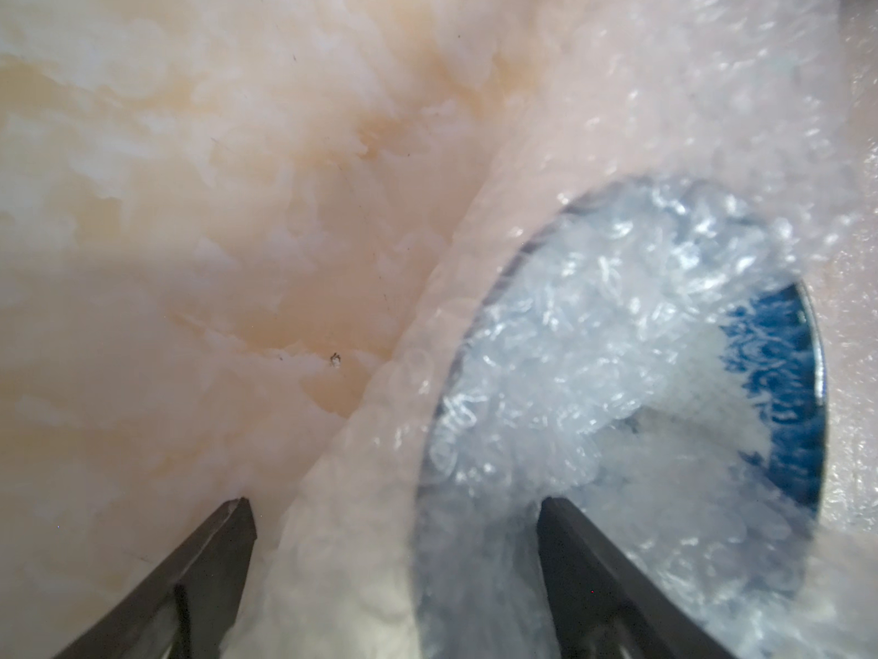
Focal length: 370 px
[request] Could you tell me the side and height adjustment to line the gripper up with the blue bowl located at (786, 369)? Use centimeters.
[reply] Right: 10.0 centimeters / up: 3.5 centimeters.
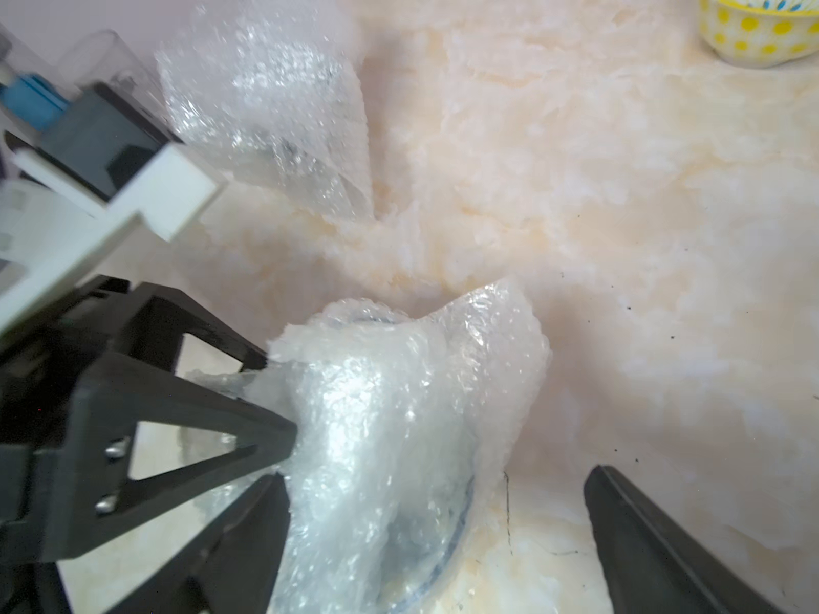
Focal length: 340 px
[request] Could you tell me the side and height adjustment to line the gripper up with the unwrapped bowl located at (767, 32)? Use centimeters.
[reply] Right: 19.9 centimeters / up: 12.9 centimeters.
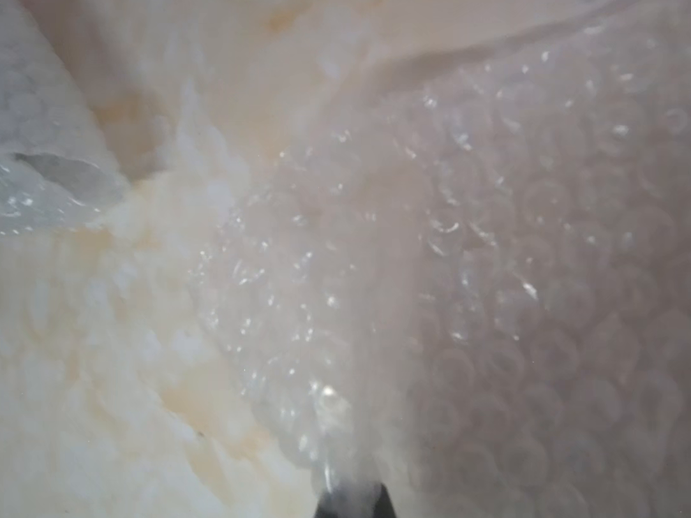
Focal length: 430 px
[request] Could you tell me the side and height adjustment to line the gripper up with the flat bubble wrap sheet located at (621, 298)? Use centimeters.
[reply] Right: 5.3 centimeters / up: 4.5 centimeters.
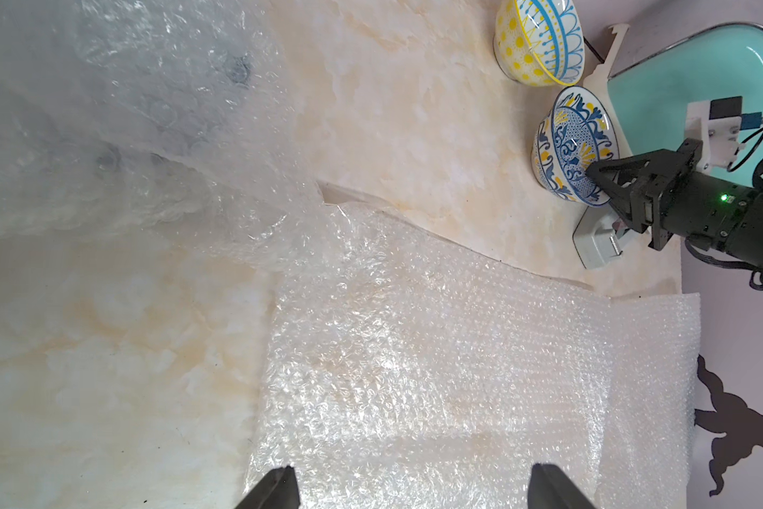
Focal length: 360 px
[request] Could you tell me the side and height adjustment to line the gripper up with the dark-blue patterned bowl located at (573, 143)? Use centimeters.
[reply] Right: 18.8 centimeters / up: 4.1 centimeters.
